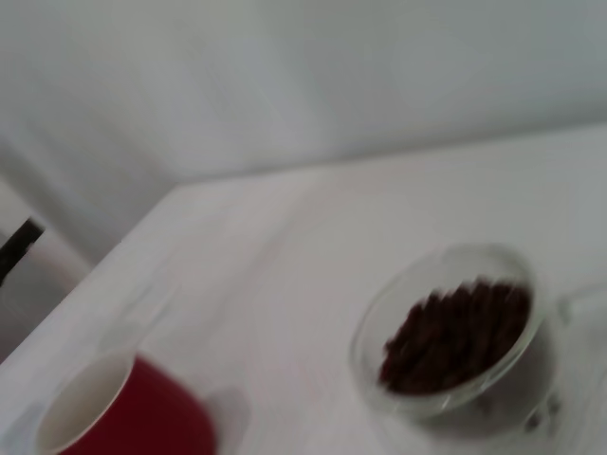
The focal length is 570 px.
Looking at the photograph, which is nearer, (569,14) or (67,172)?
(569,14)

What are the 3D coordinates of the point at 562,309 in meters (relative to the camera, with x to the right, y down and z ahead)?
(0.133, 0.042, 0.304)

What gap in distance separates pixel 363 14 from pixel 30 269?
1.206 meters

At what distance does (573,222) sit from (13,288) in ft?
4.429

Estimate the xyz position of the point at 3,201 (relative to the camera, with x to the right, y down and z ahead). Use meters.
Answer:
(-0.690, -0.062, 1.305)

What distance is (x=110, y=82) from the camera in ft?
2.513

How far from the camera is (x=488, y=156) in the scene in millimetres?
450

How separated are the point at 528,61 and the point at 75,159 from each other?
2.735 feet

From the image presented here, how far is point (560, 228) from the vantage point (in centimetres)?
35.0

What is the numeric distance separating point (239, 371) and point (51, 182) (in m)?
0.909

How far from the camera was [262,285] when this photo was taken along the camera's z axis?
1.640 feet

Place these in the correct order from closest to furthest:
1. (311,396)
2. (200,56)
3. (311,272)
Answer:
(311,396) < (311,272) < (200,56)

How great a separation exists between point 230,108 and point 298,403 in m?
0.401

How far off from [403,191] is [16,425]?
1.421ft

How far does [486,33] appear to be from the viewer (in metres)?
0.417

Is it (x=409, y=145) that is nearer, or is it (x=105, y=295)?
(x=409, y=145)

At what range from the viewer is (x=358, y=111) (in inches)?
21.60

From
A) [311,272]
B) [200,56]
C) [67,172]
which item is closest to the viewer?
[311,272]

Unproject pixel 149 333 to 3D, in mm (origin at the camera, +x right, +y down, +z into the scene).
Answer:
(-154, 101, 555)

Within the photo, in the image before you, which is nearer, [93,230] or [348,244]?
[348,244]

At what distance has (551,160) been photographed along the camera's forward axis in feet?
1.319

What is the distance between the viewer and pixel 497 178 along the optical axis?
0.423m

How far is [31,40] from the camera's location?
795mm
